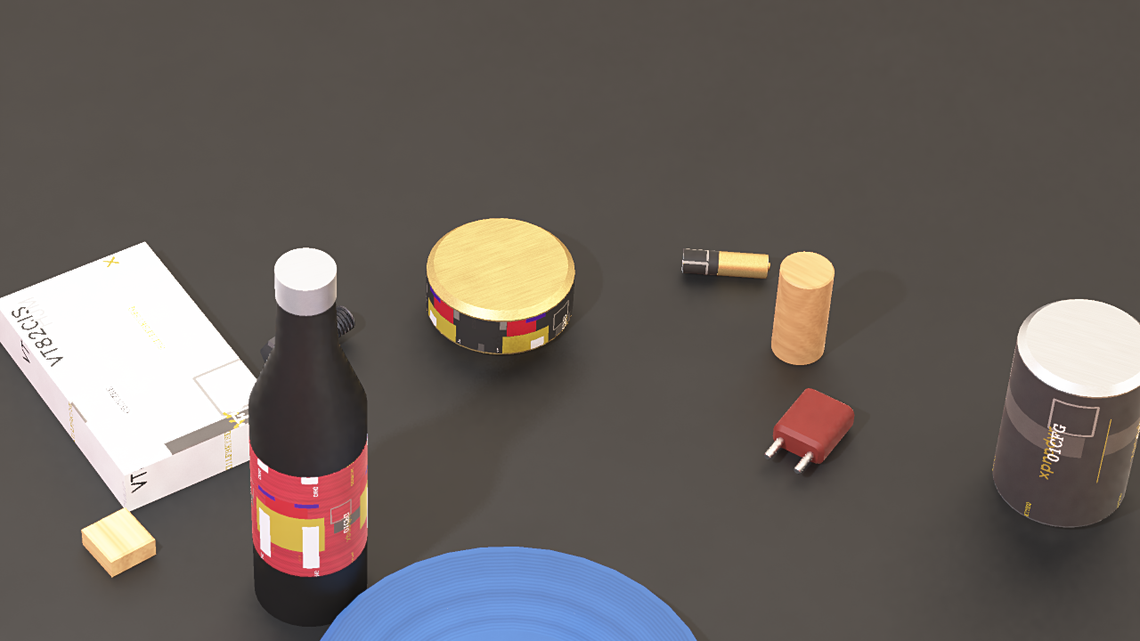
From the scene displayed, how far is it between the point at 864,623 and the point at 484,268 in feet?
1.02

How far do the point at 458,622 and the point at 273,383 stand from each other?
0.18m

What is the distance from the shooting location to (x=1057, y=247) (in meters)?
2.00

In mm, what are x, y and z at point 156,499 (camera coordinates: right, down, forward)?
(-225, 97, 1826)

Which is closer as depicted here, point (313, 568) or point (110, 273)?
point (313, 568)

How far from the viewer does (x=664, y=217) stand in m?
2.01

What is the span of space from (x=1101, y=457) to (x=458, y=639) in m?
0.36

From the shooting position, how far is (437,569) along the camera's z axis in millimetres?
1777

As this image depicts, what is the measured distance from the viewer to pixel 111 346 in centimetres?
186.6

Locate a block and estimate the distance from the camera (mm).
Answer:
(118, 542), 1786 mm

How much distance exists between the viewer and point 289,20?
212.5cm

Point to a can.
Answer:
[500,286]

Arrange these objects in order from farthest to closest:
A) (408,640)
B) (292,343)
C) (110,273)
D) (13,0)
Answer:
(13,0), (110,273), (408,640), (292,343)

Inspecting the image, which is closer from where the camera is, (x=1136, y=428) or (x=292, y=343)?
(x=292, y=343)

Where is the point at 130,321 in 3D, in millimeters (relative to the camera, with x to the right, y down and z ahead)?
(-246, 1, 1881)

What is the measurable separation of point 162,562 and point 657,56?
51.4 centimetres

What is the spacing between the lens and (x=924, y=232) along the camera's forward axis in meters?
2.01

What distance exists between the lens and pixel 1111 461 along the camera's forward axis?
5.925 ft

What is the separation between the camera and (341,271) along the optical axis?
6.440 feet
